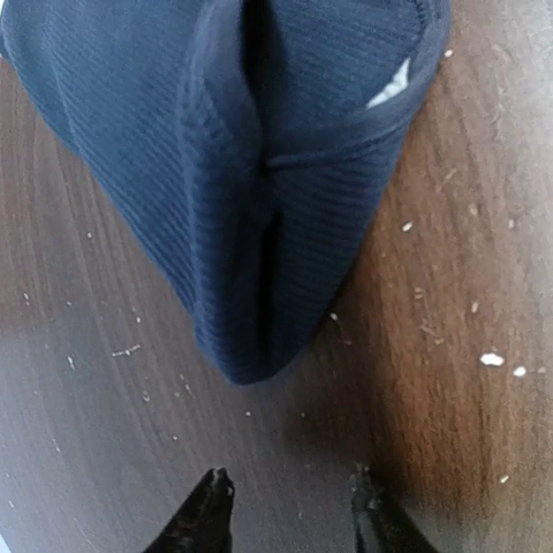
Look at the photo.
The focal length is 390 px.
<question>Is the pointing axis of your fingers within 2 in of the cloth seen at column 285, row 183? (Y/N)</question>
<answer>N</answer>
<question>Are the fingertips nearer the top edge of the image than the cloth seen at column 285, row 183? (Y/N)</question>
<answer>N.</answer>
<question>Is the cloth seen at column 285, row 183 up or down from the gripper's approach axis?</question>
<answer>For pointing at the cloth seen at column 285, row 183, the required vertical shift in the gripper frame is up.</answer>
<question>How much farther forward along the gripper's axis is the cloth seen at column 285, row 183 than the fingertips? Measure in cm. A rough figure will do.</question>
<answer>The forward offset of the cloth seen at column 285, row 183 from the gripper's fingertips along the approach axis is 2 cm.</answer>
